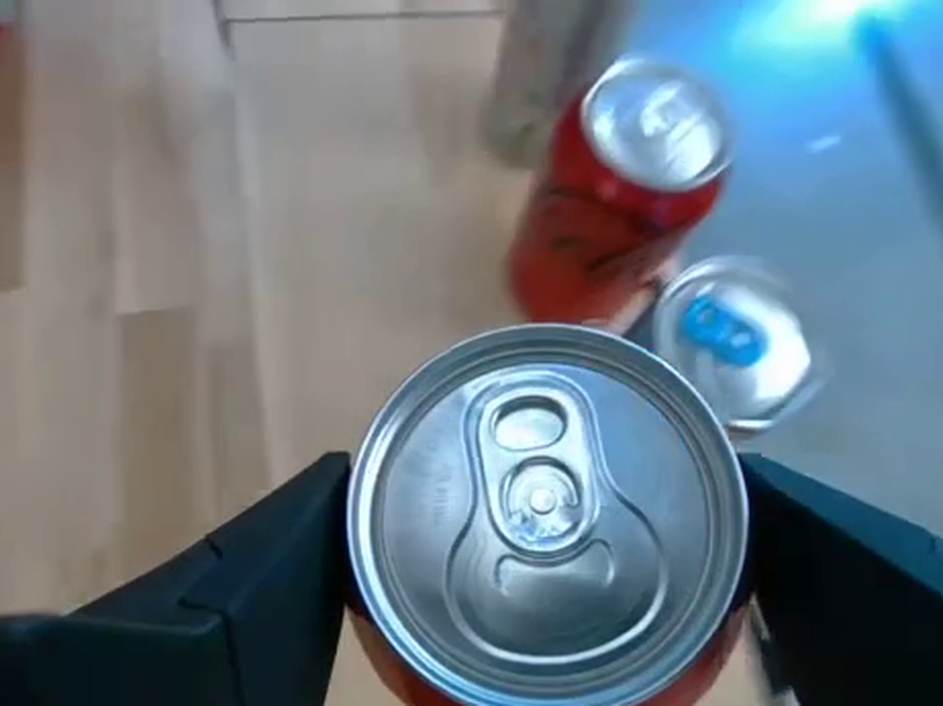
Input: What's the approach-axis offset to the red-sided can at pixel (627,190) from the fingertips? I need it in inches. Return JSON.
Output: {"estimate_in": 5}
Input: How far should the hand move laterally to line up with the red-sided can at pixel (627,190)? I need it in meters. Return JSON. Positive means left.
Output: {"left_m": -0.03}
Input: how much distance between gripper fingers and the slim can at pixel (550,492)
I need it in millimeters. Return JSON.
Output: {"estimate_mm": 19}
